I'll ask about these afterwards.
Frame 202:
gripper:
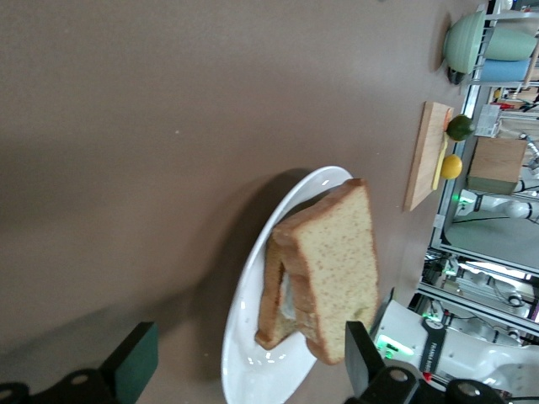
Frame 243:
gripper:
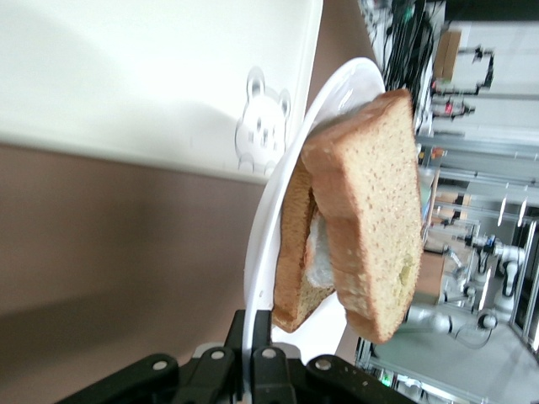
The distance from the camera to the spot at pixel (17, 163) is 0.16 m.
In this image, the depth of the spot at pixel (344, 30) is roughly 0.53 m.
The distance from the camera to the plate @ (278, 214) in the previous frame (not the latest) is 0.21 m.
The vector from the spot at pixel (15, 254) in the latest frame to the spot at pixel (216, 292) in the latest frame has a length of 0.20 m.
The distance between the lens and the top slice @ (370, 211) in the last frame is 0.16 m.
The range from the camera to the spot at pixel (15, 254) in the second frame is 0.16 m.
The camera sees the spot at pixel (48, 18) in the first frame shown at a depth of 0.11 m.
